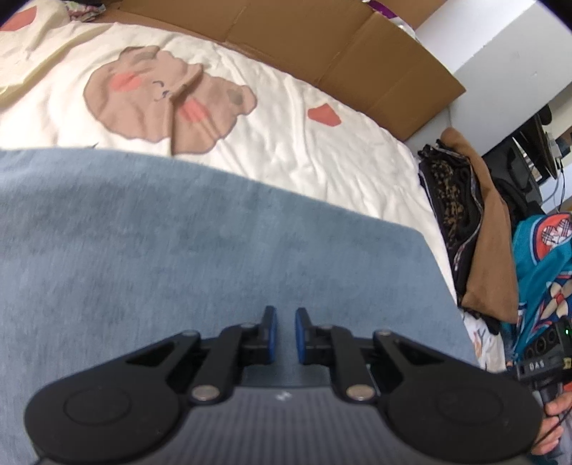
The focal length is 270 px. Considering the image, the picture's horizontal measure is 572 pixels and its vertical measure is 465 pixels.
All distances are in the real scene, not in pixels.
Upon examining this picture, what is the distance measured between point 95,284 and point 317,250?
0.457 ft

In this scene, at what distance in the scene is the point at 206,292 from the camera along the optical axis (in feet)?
0.42

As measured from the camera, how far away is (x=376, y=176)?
333 mm

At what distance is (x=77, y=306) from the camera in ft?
0.29

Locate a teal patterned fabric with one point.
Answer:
(546,268)

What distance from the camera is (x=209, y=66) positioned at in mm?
264

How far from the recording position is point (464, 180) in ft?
1.06

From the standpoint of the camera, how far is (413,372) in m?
0.06

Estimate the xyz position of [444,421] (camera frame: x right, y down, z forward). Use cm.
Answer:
(3.5, 3.8, 4.0)

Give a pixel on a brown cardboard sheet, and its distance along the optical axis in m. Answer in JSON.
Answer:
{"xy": [358, 53], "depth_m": 0.329}

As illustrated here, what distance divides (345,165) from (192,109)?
0.618 ft

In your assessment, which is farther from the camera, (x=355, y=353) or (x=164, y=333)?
(x=164, y=333)

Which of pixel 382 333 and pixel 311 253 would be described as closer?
pixel 382 333

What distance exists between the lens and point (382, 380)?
77 mm

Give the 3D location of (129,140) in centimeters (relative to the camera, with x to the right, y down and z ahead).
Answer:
(-13.0, -9.0, 17.9)

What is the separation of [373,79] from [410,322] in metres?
0.40

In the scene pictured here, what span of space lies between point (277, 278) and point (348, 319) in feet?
0.18

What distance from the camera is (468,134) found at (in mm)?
423

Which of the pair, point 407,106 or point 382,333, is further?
point 407,106

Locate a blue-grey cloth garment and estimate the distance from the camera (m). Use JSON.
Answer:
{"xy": [200, 243], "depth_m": 0.139}
